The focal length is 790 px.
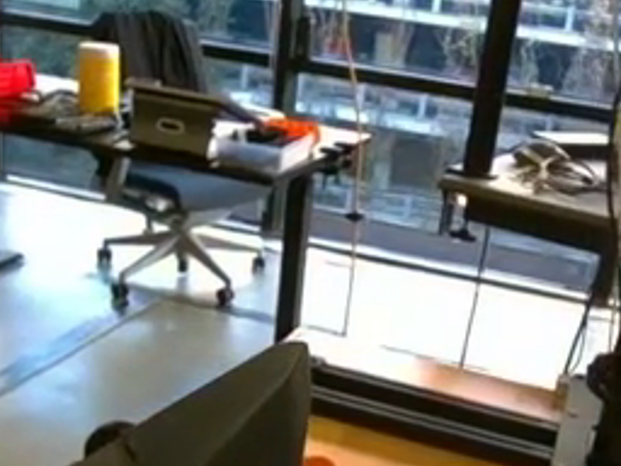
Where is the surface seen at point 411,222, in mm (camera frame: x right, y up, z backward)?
(481, 50, -3662)

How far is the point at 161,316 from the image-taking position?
121.75 inches

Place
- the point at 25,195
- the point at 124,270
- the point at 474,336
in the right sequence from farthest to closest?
the point at 25,195 → the point at 124,270 → the point at 474,336

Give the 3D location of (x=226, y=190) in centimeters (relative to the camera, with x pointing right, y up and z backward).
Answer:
(-32.0, 16.8, -323.9)

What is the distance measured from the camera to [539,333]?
2978 millimetres

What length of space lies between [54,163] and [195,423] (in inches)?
169.08

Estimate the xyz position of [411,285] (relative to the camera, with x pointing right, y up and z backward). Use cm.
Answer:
(43.8, -22.4, -333.1)

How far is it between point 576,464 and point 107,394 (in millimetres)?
2021

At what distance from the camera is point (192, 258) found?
3.417 metres

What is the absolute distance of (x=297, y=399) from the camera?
98mm

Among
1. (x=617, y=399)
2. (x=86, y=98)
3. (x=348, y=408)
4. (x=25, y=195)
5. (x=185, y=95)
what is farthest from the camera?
(x=25, y=195)

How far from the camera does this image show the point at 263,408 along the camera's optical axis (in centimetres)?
8.6

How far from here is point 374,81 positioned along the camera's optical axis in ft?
11.777

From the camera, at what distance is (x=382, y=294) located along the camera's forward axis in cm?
321.5

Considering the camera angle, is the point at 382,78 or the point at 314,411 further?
the point at 382,78

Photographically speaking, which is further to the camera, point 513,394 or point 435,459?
point 513,394

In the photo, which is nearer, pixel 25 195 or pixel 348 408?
pixel 348 408

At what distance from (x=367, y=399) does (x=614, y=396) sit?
25.3cm

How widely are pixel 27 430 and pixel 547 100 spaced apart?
231.8 cm

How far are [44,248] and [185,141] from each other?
1719mm

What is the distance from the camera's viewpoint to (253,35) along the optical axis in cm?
376.3

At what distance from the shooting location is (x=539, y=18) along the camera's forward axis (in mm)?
3209

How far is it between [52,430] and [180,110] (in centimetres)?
96.0
